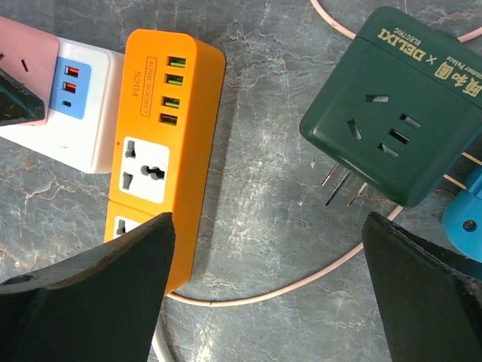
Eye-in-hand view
[request] Using pixel coordinates with the origin at the top-left corner, does the green adapter have a smaller x value than the orange power strip?
[reply] no
[request] To slide the green adapter until it touches the orange power strip, which way, left or right, must the green adapter be pushed as seen in the image?
[reply] left
[request] Would the orange power strip take up more of the picture if it were relocated to the green adapter's position?
[reply] yes
[request] If a grayscale depth render shows close things white and distant things black, which would be blacker, the orange power strip or the green adapter?
[reply] the orange power strip
[request] If the gripper closed right now aiming at the pink charger, on which side of the pink charger, from the camera's view, would the gripper close, right or left?
[reply] right
